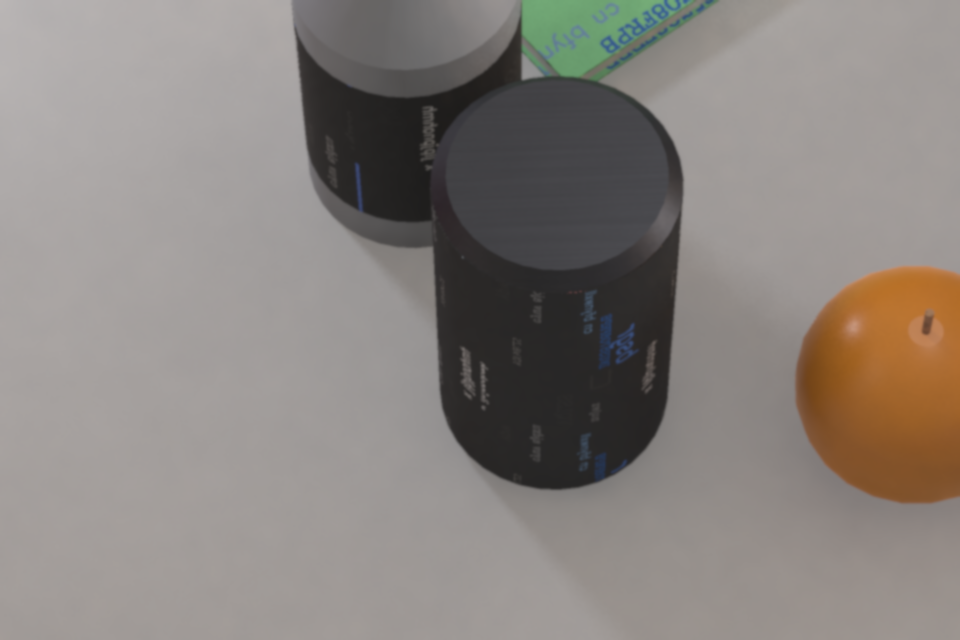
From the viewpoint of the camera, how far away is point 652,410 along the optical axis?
3.168ft

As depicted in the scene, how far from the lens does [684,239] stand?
1.021m

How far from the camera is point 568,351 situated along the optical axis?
905 millimetres

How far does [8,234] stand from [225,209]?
0.065 metres

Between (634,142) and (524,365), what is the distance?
0.068 metres

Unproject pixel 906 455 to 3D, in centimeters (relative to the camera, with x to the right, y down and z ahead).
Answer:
(11.6, 3.7, 93.5)

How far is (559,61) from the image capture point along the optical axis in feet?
3.416

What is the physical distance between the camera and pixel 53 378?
1.001 m

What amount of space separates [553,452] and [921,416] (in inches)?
4.07

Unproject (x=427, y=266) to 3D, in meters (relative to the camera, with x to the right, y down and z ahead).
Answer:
(-0.016, -0.016, 1.018)

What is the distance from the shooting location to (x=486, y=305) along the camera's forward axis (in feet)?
2.937

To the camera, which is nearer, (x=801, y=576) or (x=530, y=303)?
(x=530, y=303)

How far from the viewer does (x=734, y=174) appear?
1032 mm

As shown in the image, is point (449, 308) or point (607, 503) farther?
point (607, 503)

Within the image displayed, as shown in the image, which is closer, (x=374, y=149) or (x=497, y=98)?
(x=497, y=98)

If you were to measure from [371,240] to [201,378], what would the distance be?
0.221 ft

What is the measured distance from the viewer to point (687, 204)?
1.027 metres
